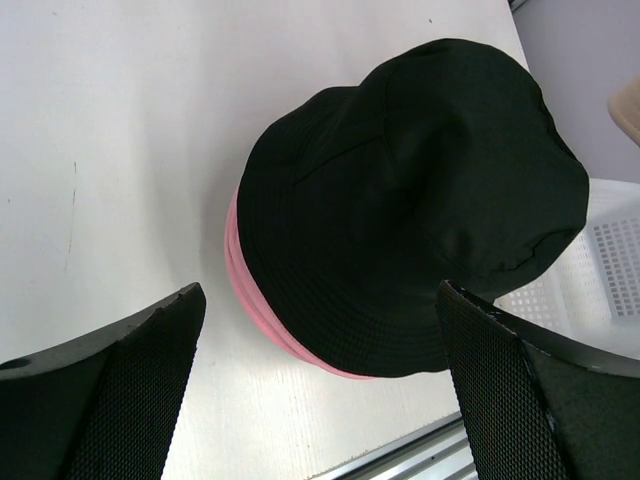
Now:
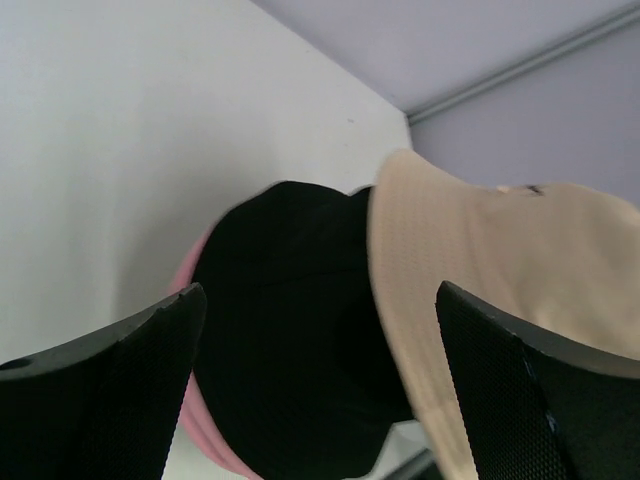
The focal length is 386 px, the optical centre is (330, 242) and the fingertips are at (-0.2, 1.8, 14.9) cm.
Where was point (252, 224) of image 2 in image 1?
[289, 131]
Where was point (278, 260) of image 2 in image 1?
[308, 157]
